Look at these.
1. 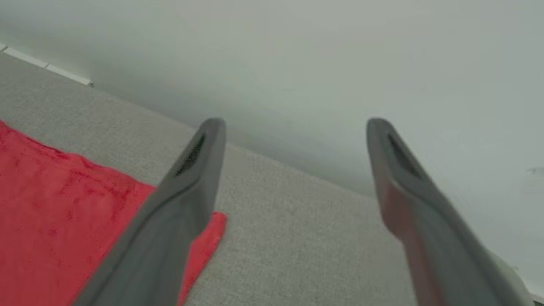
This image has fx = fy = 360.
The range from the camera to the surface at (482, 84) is 405mm.
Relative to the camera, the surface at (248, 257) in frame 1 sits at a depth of 332mm.
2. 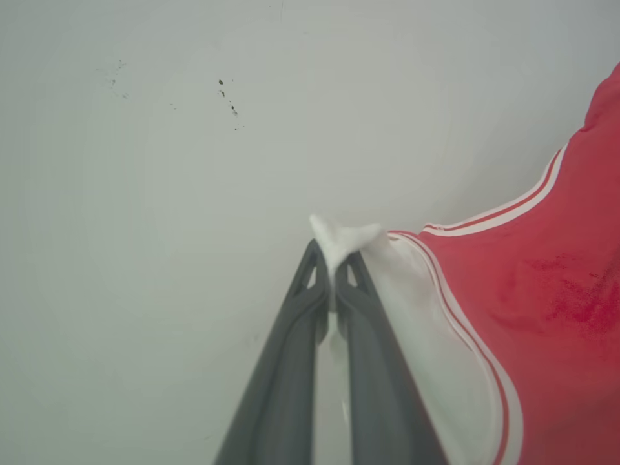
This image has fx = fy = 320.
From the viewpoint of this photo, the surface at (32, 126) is 328mm away.
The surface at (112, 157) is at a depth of 347mm.
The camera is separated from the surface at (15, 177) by 330mm.
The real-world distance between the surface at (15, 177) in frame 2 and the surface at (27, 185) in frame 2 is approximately 12mm.
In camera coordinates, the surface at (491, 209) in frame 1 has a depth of 576mm.
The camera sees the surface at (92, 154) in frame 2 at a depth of 343mm.
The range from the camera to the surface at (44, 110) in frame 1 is 369mm.
